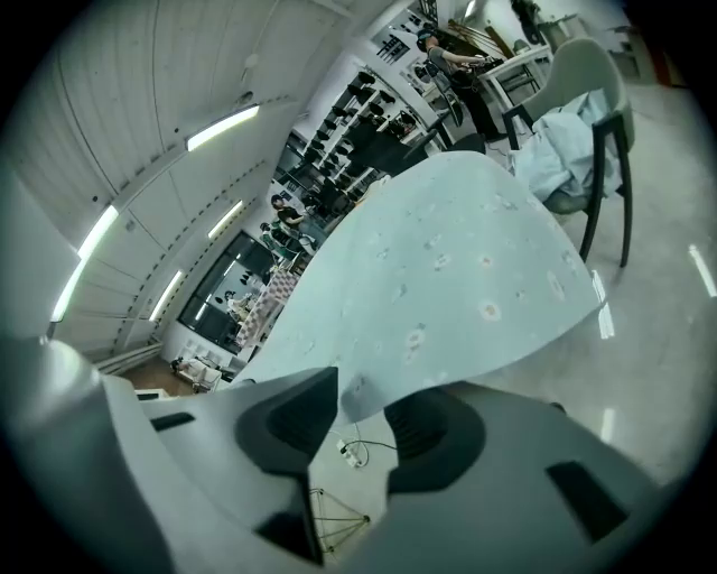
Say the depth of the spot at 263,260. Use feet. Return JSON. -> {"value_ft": 16.2}
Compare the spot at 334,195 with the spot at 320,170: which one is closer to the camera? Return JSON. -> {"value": "spot at 320,170"}
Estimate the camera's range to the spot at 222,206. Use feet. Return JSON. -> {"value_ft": 10.4}
